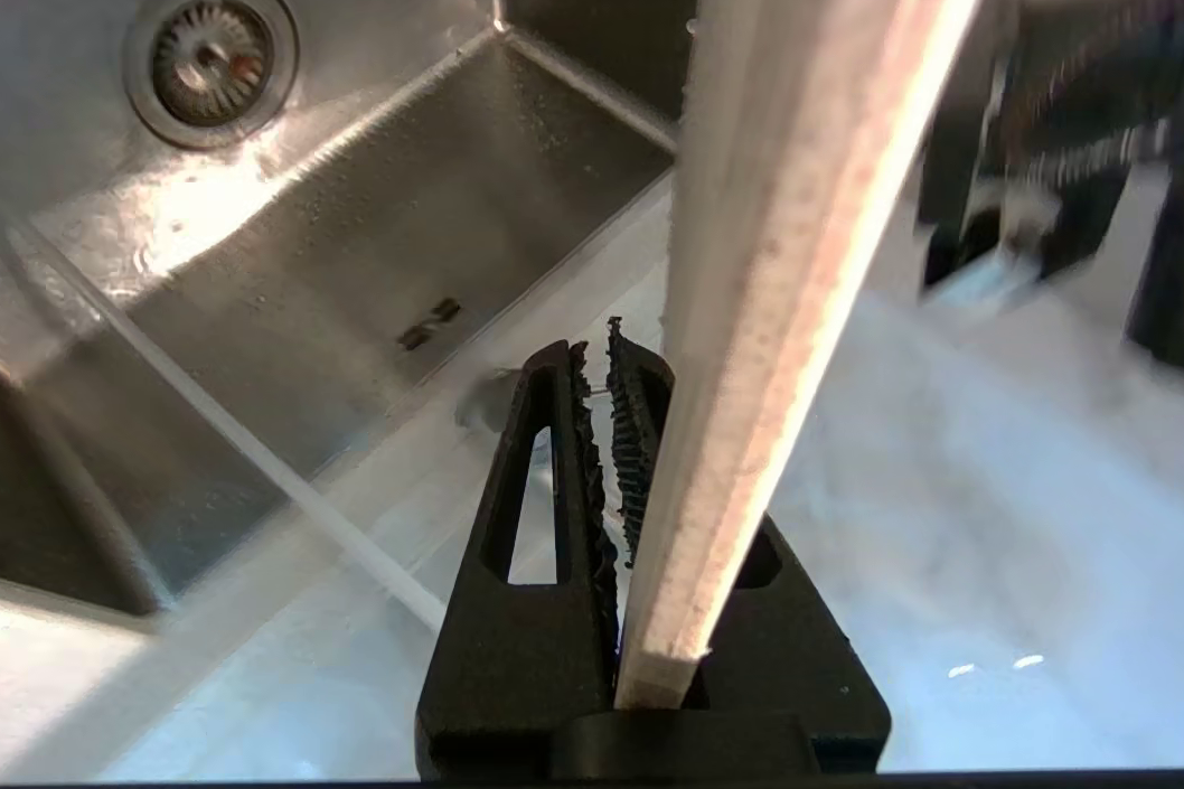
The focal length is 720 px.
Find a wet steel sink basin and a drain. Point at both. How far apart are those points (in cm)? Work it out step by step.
Wet steel sink basin: at (312, 250), depth ≈ 53.3 cm
Drain: at (208, 67), depth ≈ 45.4 cm
Difference across the image ≈ 11.0 cm
Depth difference = 53.3 − 45.4 = 7.9 cm
Distance = √(difference across the image² + depth difference²) = √(11.0² + 7.9²) = 13.5 cm
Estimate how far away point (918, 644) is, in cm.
50.3
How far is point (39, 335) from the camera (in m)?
0.483
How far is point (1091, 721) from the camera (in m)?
0.476
